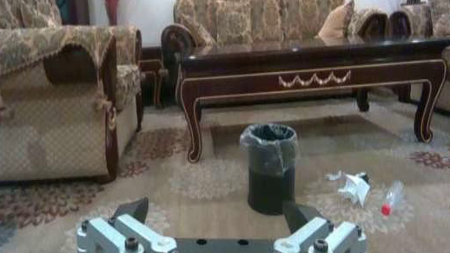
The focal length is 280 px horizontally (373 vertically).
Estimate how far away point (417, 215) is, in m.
1.165
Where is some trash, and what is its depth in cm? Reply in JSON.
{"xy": [364, 189], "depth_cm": 125.2}
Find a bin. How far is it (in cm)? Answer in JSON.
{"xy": [269, 167], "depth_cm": 119.8}
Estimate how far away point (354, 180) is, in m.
1.273
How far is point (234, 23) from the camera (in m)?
3.151
